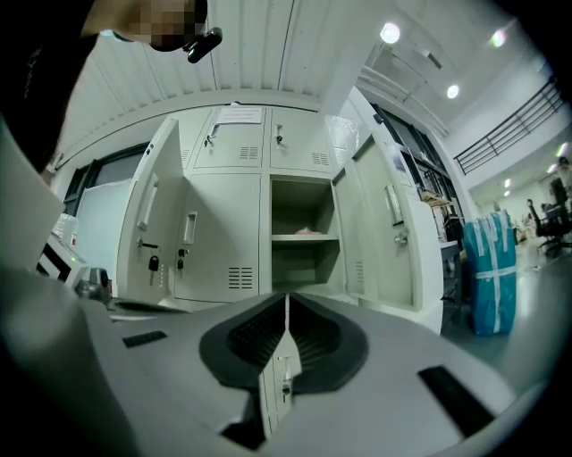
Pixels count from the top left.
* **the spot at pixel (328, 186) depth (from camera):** 0.544 meters
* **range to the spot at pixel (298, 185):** 0.531 meters
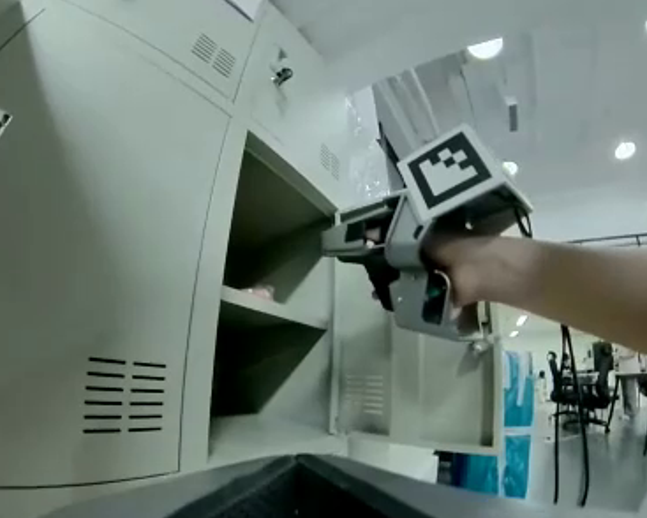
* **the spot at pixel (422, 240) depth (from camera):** 0.196 meters
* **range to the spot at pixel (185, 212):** 0.249 meters
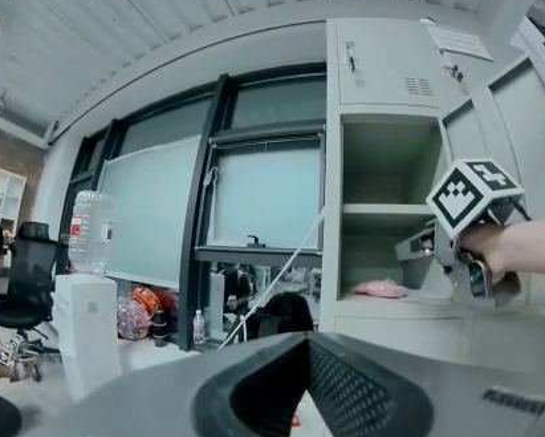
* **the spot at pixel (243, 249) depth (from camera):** 1.201 meters
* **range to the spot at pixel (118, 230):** 1.754 meters
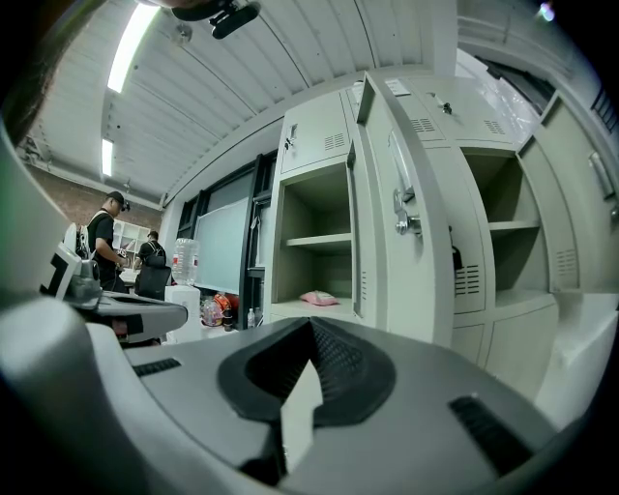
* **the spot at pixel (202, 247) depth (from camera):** 2.127 meters
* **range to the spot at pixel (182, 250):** 1.118 meters
